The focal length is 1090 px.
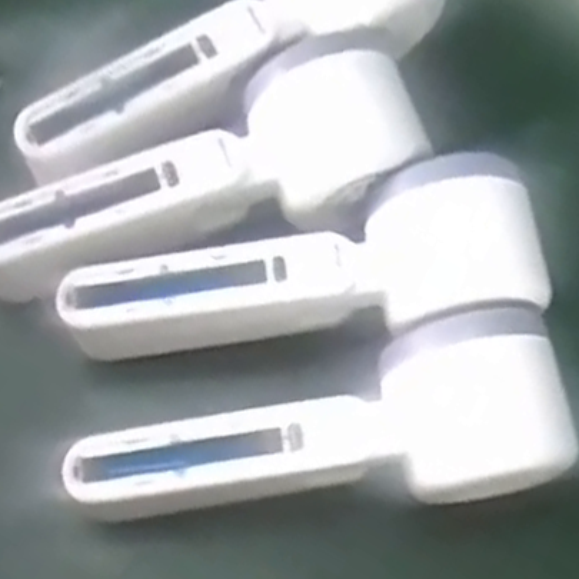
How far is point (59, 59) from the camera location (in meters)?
0.45

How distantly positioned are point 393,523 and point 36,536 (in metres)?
0.12

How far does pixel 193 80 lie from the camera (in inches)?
15.79

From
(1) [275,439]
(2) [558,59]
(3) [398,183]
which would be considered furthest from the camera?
(2) [558,59]

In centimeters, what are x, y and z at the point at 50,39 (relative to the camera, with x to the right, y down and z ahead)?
(-9.7, -10.1, 45.4)

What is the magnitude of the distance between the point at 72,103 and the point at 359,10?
10.7cm

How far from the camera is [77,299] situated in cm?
37.0

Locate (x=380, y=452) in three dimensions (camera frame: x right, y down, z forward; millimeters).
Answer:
(30, 54, 359)

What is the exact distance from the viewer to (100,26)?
18.55 inches

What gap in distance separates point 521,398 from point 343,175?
97 millimetres

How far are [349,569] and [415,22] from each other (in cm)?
20.5

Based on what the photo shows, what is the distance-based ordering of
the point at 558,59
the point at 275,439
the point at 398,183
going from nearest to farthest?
the point at 275,439
the point at 398,183
the point at 558,59

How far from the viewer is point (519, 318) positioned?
0.37 m

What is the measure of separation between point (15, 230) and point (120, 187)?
0.04 m

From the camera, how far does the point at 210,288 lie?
0.37m

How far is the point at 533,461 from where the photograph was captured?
1.169 feet

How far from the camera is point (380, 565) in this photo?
0.37m

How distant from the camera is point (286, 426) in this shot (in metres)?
0.35

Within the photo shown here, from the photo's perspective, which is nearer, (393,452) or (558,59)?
(393,452)

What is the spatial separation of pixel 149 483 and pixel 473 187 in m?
0.15

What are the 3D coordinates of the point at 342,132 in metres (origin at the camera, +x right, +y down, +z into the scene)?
(0.018, -0.053, 0.380)
